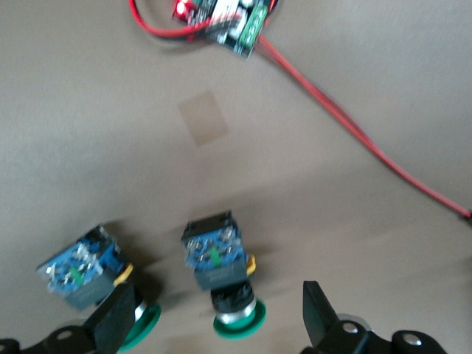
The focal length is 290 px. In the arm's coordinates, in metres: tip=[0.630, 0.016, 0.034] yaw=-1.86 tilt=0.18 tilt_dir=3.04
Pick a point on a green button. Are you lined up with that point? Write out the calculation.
Green button: pixel (219, 274)
Going straight down, the gripper lands at: (221, 269)
Offset right in the picture ≈ -0.001 m
Offset up in the picture ≈ -0.003 m
Picture right, in the arm's axes = (cos(yaw), sin(yaw)) = (cos(-1.86), sin(-1.86)) = (-0.285, -0.958)
Picture up, in the arm's axes = (-sin(yaw), cos(yaw)) = (0.958, -0.285)
Move = offset right × picture right + offset up × picture up = -0.001 × (-0.285, -0.958) + (-0.003) × (0.958, -0.285) = (-0.003, 0.002) m
New position = tip + move = (0.630, 0.016) + (-0.003, 0.002) = (0.627, 0.018) m
Length of the move = √((-0.003)² + 0.002²) = 0.004 m
Lined up (within 0.02 m)? 0.004 < 0.02, so yes
